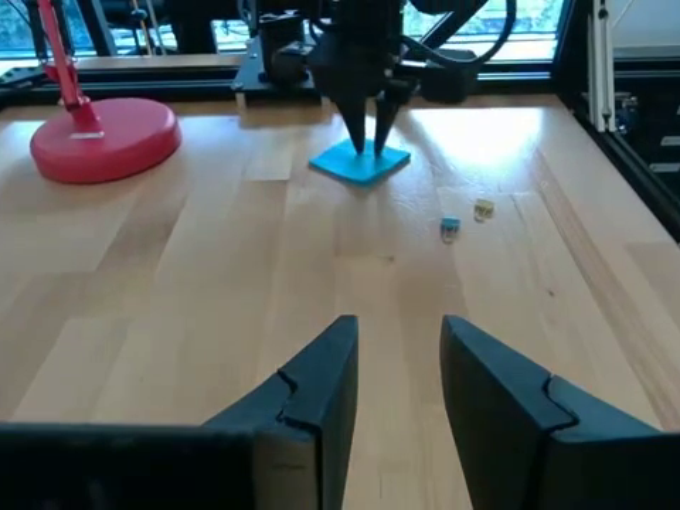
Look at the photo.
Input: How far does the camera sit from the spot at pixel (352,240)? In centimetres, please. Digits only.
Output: 38.4
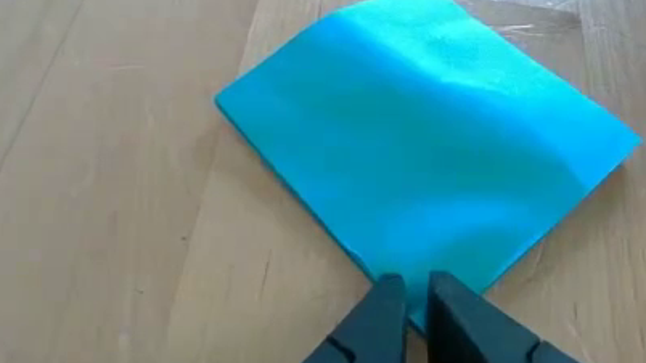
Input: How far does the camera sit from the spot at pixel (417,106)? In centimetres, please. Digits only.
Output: 13.2
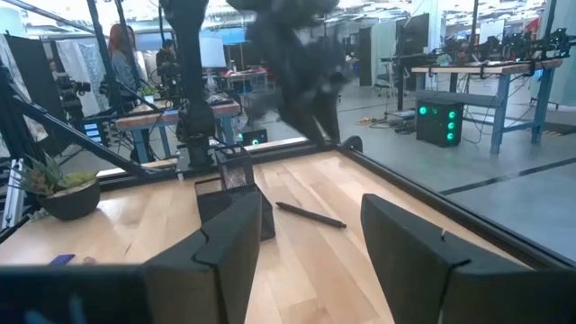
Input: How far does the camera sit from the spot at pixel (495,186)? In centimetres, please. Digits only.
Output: 213.7
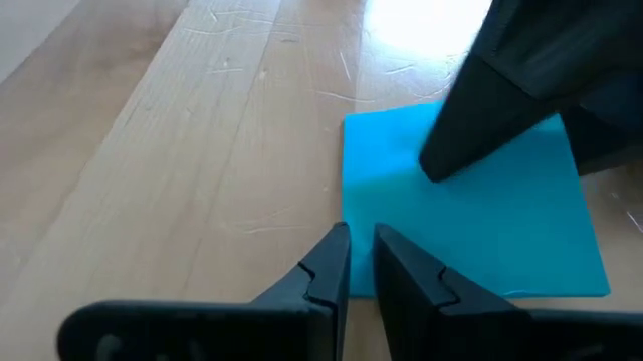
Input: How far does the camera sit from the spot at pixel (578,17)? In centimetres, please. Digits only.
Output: 7.7
